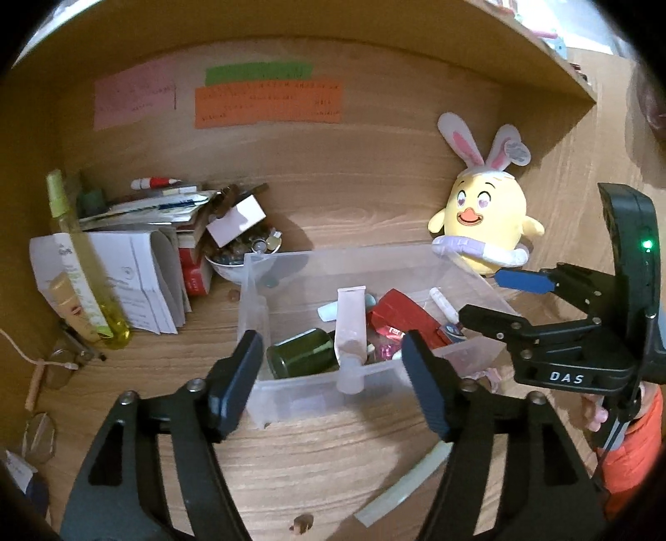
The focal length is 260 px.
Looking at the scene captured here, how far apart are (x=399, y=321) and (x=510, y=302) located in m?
0.22

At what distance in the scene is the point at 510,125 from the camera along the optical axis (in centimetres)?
32.6

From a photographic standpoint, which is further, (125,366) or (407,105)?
(407,105)

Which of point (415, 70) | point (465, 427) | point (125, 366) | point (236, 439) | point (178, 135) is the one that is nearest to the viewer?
point (465, 427)

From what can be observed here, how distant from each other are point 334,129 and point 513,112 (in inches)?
13.46

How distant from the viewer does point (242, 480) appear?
140mm

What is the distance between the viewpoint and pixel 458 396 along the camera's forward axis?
0.07 m

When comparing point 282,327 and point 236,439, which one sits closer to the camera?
point 236,439

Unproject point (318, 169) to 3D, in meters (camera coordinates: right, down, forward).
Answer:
(-0.022, -0.149, 0.362)

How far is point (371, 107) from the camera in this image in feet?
1.06

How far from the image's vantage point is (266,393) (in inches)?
5.79

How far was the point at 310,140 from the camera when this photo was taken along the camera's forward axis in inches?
13.16

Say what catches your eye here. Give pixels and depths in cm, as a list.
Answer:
- small white stick [443,306]: 30.8 cm
- tabletop [291,465]: 15.7 cm

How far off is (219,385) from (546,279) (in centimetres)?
23.6

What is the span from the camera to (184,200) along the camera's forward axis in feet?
0.78

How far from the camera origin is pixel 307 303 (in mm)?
320

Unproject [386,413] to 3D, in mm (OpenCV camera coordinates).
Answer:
(49, 130, 203)

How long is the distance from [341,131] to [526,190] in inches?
13.31
